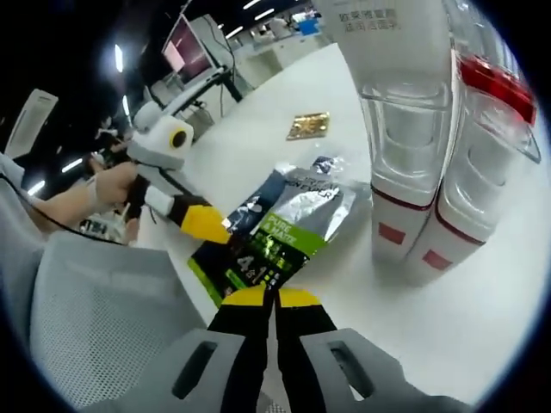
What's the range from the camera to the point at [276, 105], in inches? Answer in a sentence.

The point at [276, 105] sits 14 in from the camera.

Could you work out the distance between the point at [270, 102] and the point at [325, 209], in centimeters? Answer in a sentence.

From the point at [270, 102] to the point at [325, 209] it is 35 cm.

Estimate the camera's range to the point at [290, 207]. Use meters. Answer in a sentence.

The point at [290, 207] has a depth from the camera of 0.17 m.

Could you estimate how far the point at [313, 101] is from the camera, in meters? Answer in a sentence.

From the viewpoint of this photo, the point at [313, 101] is 0.30 m away.

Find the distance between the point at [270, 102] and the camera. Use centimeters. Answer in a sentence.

The estimated depth of the point at [270, 102] from the camera is 39 cm.

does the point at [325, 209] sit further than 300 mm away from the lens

No

